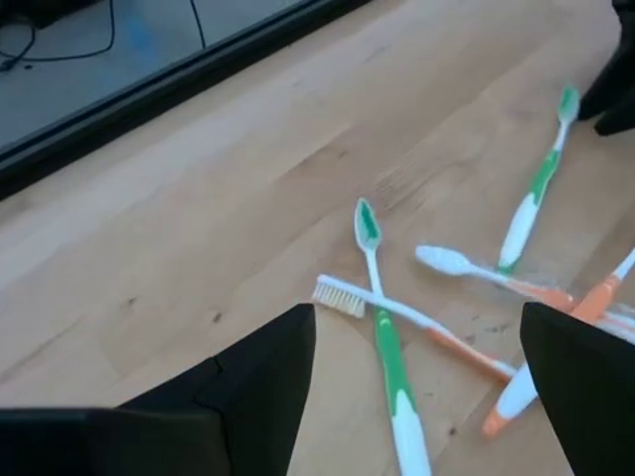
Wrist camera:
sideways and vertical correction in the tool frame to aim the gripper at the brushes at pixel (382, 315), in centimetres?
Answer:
left by 0.7 centimetres / down by 6.3 centimetres
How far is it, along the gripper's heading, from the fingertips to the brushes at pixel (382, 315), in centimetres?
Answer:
11.2 centimetres
